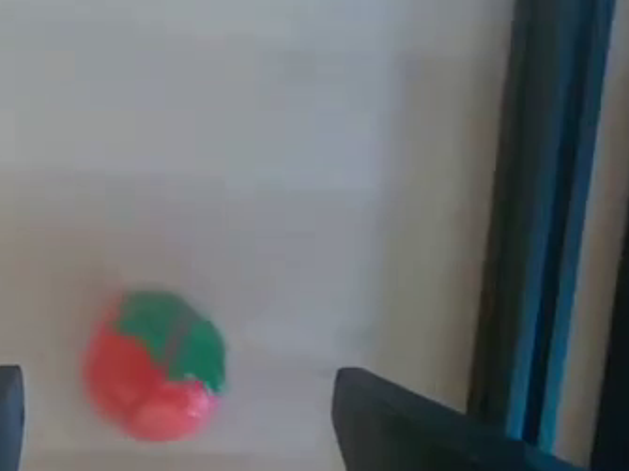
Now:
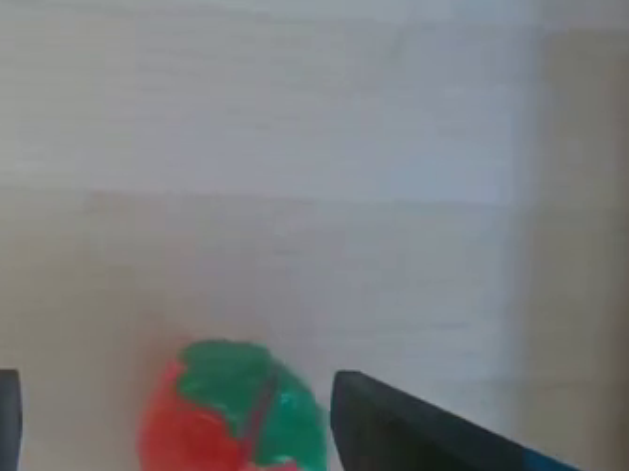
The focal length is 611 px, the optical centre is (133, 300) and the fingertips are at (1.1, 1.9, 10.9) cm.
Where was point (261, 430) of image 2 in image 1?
[175, 355]
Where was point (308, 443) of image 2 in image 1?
[209, 363]
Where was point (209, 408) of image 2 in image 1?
[137, 340]
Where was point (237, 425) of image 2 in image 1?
[157, 352]
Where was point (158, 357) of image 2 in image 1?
[99, 302]
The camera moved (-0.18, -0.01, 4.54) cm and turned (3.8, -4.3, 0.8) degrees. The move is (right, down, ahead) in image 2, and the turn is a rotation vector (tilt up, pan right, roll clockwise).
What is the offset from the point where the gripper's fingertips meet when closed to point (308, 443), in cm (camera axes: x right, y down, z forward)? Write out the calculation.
Same point in image 1: (209, 363)
Lens distortion: small
Without the rotation = (209, 363) rotated by (-3.8, 4.3, -0.8) degrees = (258, 404)
Parallax in x = 258 - 308 = -50 px
Pixels from centre = 258 - 133 = 125 px
Depth = (focal length · move right - pixels from centre · move ahead) / parallax = (611 · (-0.18) - 125 · 4.54) / (-50) = (-109.98 - 567.5) / (-50) = -677.48 / (-50) = 13.5 cm
Right of the camera = (x - centre x) · depth / focal length = (308 - 133) · 13.5 / 611 = 3.9 cm
Down from the camera = (y - centre y) · depth / focal length = (443 - 300) · 13.5 / 611 = 3.2 cm
From the fingertips = (right, down, depth) - fingertips = (3.9, 3.2, 13.5) - (1.1, 1.9, 10.9) = (2.8, 1.3, 2.6) cm
Is that point where the fingertips would close? no
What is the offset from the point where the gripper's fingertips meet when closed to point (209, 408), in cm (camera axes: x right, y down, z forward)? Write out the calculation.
Same point in image 1: (137, 340)
Lens distortion: small
Without the rotation = (137, 340) rotated by (-3.8, 4.3, -0.8) degrees = (184, 381)
Parallax in y = 381 - 408 = -27 px
Pixels from centre = 381 - 300 = 81 px
Depth = (focal length · move down - pixels from centre · move ahead) / parallax = (611 · (-0.01) - 81 · 4.54) / (-27) = (-6.11 - 367.74) / (-27) = -373.85 / (-27) = 13.8 cm
Right of the camera = (x - centre x) · depth / focal length = (209 - 133) · 13.8 / 611 = 1.7 cm
Down from the camera = (y - centre y) · depth / focal length = (408 - 300) · 13.8 / 611 = 2.4 cm
From the fingertips = (right, down, depth) - fingertips = (1.7, 2.4, 13.8) - (1.1, 1.9, 10.9) = (0.6, 0.5, 2.9) cm
Is that point where the fingertips would close? no
